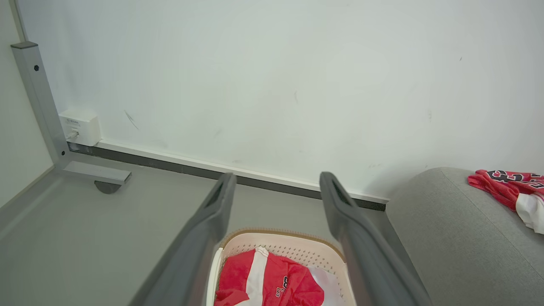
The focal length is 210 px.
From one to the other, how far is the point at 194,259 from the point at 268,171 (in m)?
0.699

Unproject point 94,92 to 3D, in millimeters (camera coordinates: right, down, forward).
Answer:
(-516, -203, 584)

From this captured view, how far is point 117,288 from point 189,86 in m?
0.520

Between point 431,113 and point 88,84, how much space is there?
1030 millimetres

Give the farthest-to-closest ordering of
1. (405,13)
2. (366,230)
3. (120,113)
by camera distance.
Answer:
(120,113)
(405,13)
(366,230)

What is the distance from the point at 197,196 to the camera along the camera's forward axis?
2.265 ft

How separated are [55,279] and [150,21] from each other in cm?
62.1

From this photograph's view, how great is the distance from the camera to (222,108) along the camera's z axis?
2.036ft

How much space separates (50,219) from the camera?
501 mm

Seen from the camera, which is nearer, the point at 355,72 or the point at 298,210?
the point at 355,72

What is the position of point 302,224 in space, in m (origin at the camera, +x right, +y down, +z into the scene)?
(0.107, 0.217, 0.717)

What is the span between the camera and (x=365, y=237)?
69 mm

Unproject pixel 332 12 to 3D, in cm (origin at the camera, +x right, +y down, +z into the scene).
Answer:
(14.5, -35.8, 48.4)

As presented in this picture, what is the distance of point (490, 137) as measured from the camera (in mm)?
686

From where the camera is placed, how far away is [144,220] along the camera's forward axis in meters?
0.574

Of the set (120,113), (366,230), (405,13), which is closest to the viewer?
(366,230)

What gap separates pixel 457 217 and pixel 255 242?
497 mm

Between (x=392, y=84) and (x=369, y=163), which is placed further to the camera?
(x=369, y=163)

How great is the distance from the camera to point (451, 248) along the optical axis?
475mm

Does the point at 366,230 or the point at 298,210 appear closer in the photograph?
the point at 366,230

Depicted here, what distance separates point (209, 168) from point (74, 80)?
460mm

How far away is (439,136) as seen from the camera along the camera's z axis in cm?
68.3

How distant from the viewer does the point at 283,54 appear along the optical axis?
53.7 centimetres
